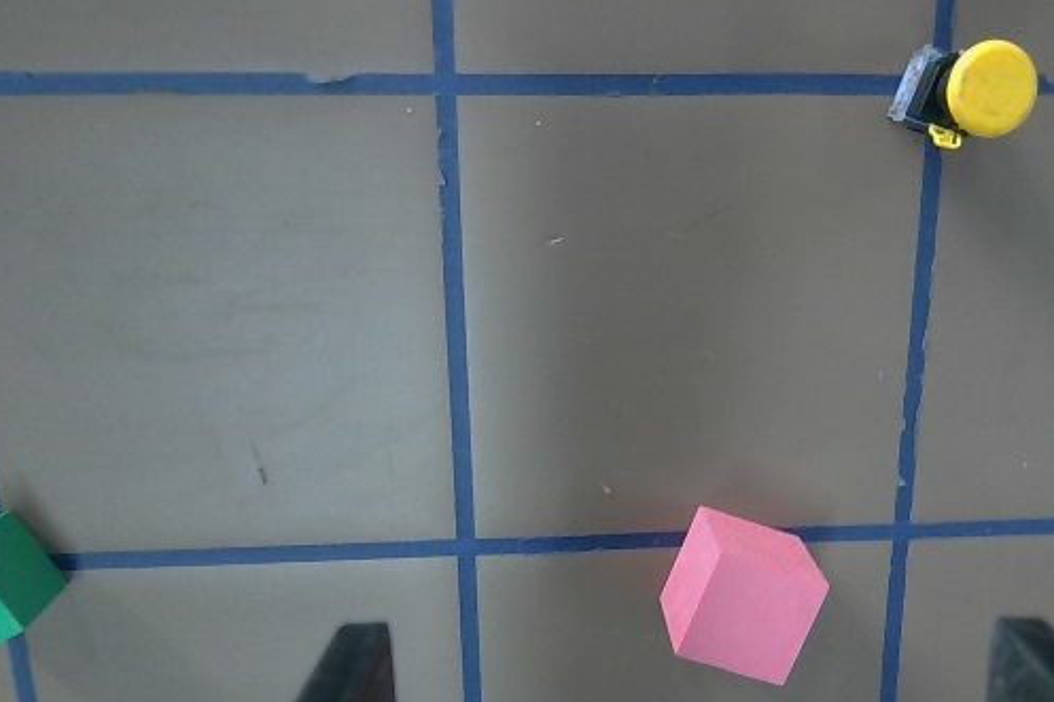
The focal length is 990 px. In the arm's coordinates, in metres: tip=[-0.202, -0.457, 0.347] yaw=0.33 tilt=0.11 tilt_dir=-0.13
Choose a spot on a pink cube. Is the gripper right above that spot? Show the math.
Pink cube: pixel (745, 590)
Going straight down, the gripper lands at: (589, 299)
Error right in the image ≈ 0.068 m
Error up in the image ≈ -0.133 m
Image right, in the arm's axes = (cos(yaw), sin(yaw)) = (cos(0.33), sin(0.33)) = (0.946, 0.324)
Image up, in the arm's axes = (-sin(yaw), cos(yaw)) = (-0.324, 0.946)
Move = error right × image right + error up × image up = 0.068 × (0.946, 0.324) + (-0.133) × (-0.324, 0.946) = (0.107, -0.104) m
New position = tip + move = (-0.202, -0.457) + (0.107, -0.104) = (-0.095, -0.561) m
Distance to move = √(0.107² + (-0.104)²) = 0.149 m
Lined up (within 0.02 m)? 0.149 ≥ 0.02, so no
